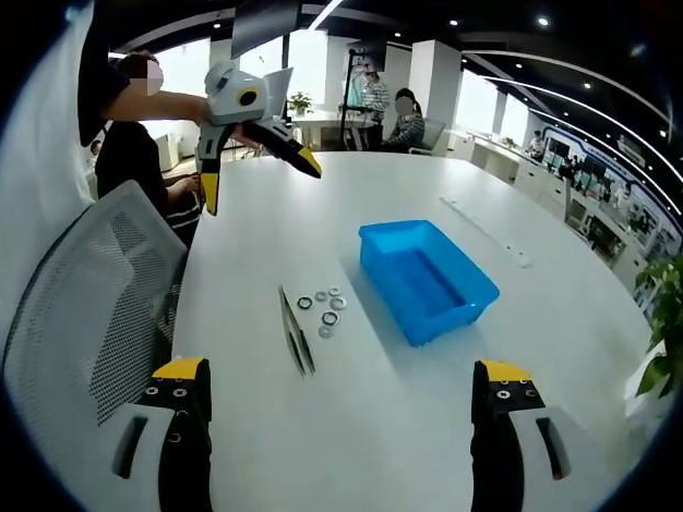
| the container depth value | 305 mm |
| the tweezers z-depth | 230 mm |
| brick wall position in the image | not found |
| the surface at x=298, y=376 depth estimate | 192 mm |
